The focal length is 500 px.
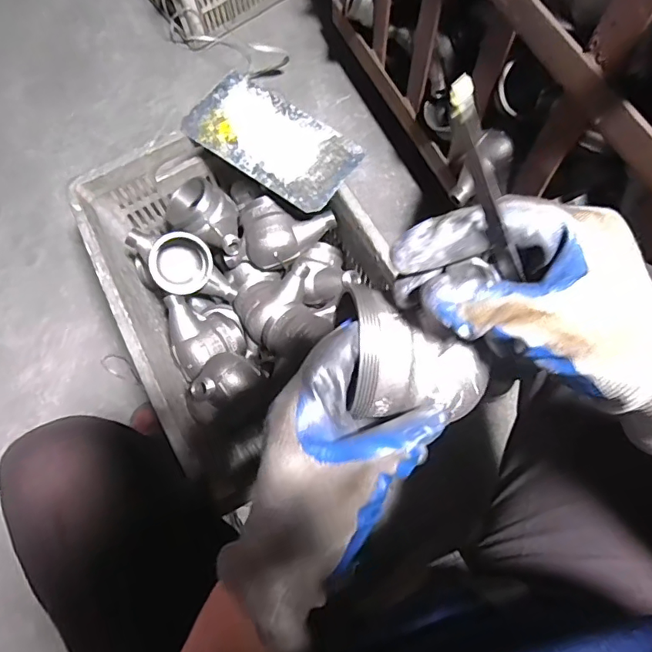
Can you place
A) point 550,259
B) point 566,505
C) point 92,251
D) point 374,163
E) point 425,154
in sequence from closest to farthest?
1. point 550,259
2. point 566,505
3. point 92,251
4. point 425,154
5. point 374,163

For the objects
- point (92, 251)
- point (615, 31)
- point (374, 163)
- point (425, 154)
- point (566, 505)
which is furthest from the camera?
point (374, 163)

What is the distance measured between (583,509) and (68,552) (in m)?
0.363

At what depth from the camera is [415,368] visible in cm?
26.5

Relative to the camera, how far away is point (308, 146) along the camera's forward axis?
0.663 meters

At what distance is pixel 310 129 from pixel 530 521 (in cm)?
53.0

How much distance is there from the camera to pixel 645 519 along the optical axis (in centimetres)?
35.6

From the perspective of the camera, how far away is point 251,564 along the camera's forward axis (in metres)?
0.224

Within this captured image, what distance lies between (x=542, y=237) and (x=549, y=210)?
12mm

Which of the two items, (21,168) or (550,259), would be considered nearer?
(550,259)

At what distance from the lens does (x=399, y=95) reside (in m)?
0.849

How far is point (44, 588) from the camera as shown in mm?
354

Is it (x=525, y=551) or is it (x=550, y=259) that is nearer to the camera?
(x=550, y=259)

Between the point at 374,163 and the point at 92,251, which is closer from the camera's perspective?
the point at 92,251

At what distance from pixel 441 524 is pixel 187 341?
464 mm

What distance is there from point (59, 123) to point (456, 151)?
789mm

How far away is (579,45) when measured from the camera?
46.4 cm

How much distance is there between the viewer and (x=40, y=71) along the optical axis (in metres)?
1.058

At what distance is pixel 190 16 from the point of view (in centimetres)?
101.8

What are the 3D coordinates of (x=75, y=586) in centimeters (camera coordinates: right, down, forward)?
(-17.0, 17.7, 34.2)

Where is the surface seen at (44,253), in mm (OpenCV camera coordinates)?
(-516, -132, 924)

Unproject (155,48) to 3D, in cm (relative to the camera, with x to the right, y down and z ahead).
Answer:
(-36.5, -59.4, 107.9)

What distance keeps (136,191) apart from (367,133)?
19.26 inches
